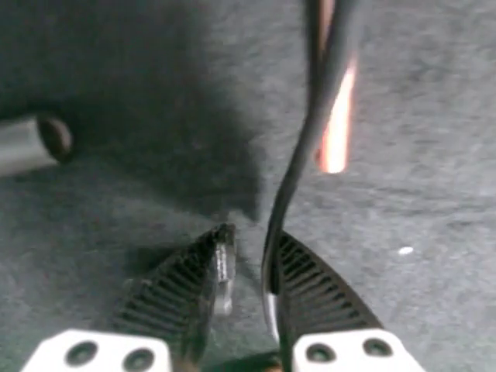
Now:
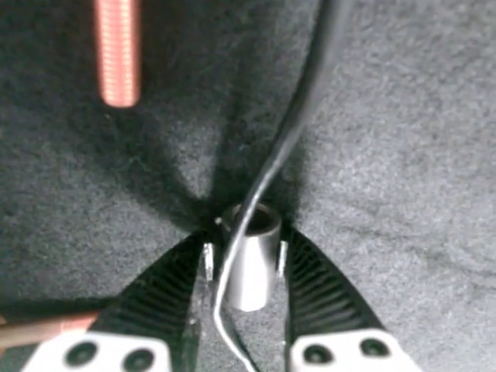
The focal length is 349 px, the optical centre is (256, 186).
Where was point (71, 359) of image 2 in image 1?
on the gripper
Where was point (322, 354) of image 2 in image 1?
on the gripper
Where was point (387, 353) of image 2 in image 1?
on the gripper
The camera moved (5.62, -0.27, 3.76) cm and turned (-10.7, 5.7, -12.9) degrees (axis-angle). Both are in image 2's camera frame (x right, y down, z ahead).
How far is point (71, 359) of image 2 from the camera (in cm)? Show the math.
Match in image 1: it moves with the camera, so can't triangulate
Estimated depth ≈ 7.0 cm
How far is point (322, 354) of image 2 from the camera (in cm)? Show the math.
Match in image 1: it moves with the camera, so can't triangulate
Estimated depth ≈ 7.6 cm
